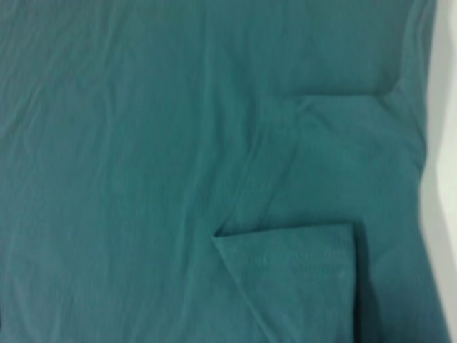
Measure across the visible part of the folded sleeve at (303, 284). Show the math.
True size ≈ 6.4 cm
Endpoints: (239, 287), (355, 283)
Size in pixels = sqrt((355 - 239)^2 + (287 - 283)^2) = 116 px
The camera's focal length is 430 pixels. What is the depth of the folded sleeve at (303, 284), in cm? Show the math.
Depth = focal length * true size / size in pixels = 430 * 6.4 / 116 = 23.7 cm
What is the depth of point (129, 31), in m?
0.353
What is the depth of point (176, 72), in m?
0.315
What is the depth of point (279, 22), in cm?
28.5
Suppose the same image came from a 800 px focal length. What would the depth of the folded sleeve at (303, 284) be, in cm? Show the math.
Depth = focal length * true size / size in pixels = 800 * 6.4 / 116 = 44.1 cm
